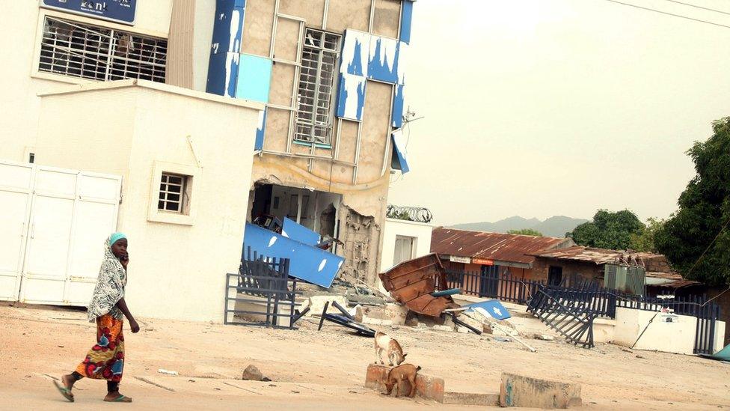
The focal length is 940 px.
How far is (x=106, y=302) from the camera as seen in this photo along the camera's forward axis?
28.8 ft

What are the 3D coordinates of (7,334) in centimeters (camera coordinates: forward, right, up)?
(1307, -498, -179)

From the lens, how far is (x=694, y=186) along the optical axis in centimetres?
3781

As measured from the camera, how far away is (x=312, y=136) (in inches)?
1133

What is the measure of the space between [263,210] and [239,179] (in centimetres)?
1374

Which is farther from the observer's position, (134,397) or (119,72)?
(119,72)

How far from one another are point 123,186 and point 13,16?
10.2m

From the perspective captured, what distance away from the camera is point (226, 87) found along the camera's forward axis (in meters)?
27.1

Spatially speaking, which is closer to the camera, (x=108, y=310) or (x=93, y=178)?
(x=108, y=310)

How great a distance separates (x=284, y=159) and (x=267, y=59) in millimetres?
3009

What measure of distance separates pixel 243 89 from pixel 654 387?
48.9 ft

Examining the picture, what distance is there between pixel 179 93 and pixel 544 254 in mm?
33727

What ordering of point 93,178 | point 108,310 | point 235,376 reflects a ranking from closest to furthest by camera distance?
point 108,310 → point 235,376 → point 93,178

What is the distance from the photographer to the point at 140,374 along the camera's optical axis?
447 inches

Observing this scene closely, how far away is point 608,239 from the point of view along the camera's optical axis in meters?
74.7

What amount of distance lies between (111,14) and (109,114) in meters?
9.20

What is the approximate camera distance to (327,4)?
28656 millimetres

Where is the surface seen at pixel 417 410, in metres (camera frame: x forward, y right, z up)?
(10.62, 0.60, -2.32)

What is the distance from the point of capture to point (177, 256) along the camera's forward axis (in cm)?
1766

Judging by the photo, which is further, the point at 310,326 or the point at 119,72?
the point at 119,72

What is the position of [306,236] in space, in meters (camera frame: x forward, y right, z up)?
(27.06, -1.69, -0.91)

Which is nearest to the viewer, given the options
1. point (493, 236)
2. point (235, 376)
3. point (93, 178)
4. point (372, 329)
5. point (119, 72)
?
point (235, 376)

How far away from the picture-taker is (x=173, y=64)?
26.5m
